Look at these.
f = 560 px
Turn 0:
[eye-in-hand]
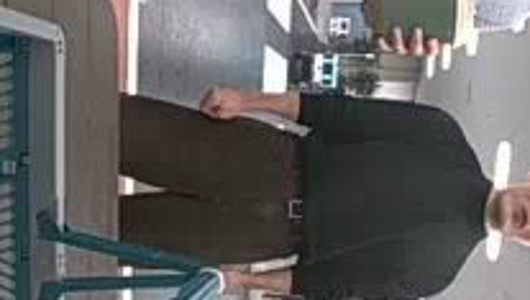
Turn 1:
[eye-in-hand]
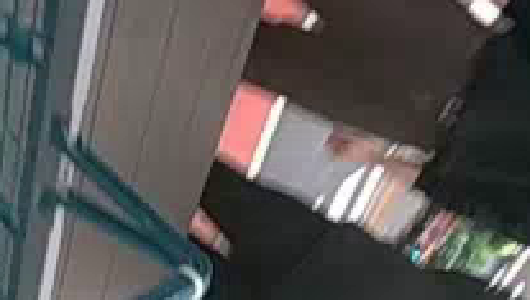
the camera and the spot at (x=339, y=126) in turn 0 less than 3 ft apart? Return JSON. {"result": false}
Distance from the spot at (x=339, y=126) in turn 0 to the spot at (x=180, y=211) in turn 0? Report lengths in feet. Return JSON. {"result_ft": 1.5}
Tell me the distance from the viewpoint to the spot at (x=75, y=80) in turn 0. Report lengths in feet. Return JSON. {"result_ft": 2.3}
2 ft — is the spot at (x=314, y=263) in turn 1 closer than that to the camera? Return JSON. {"result": false}
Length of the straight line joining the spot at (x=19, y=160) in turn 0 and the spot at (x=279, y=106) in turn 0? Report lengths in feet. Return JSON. {"result_ft": 3.4}
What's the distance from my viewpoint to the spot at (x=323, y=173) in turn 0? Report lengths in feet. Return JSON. {"result_ft": 4.3}
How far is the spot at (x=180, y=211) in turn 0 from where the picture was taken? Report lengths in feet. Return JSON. {"result_ft": 4.6}
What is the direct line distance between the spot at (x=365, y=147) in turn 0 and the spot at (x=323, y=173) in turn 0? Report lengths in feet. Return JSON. {"result_ft": 0.4}
